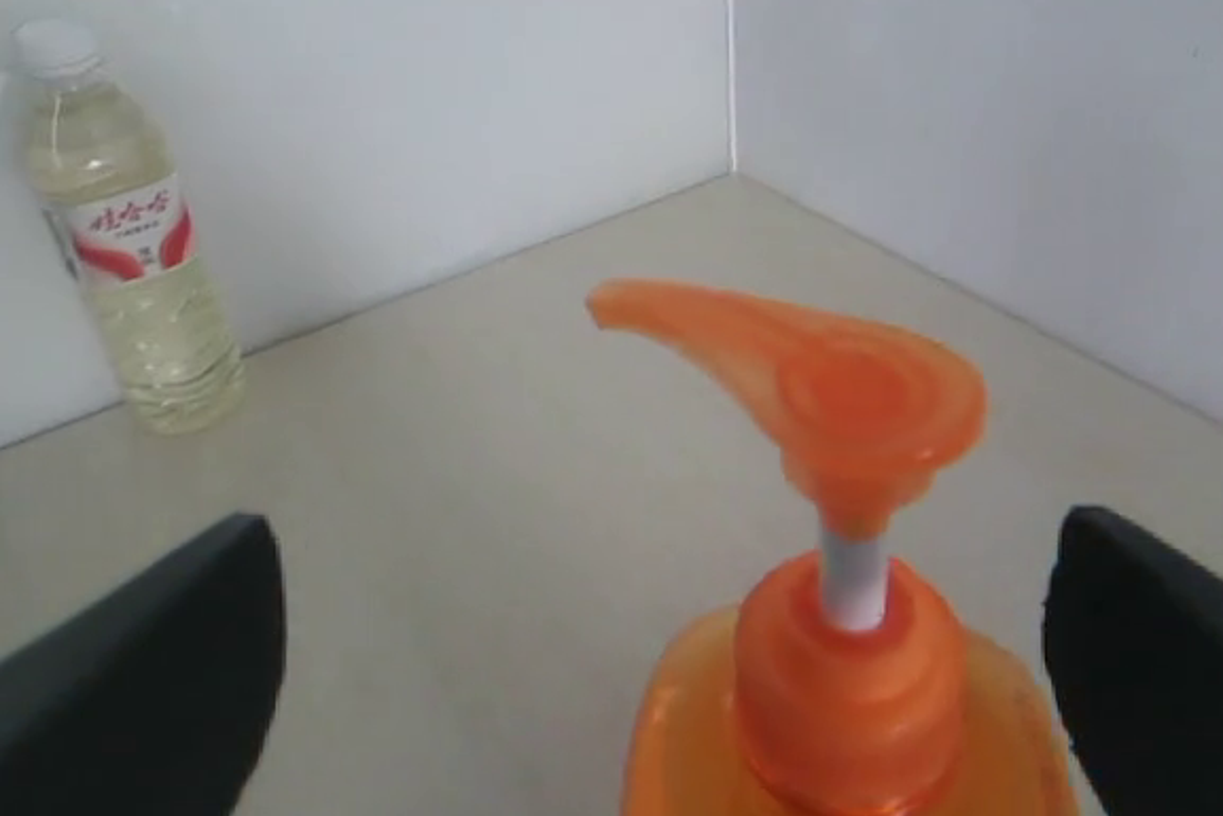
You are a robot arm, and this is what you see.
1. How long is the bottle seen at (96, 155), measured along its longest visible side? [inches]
approx. 8.6 inches
